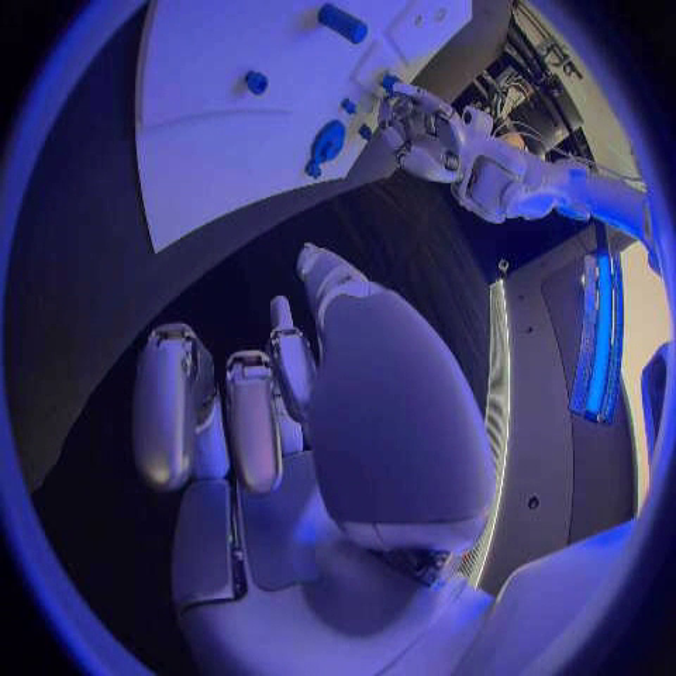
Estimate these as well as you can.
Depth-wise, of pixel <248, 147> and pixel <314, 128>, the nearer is pixel <248, 147>.
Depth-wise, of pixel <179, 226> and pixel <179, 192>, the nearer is pixel <179, 192>.
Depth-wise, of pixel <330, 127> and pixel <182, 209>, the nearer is pixel <182, 209>.
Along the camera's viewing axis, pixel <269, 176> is 20.9 centimetres out.
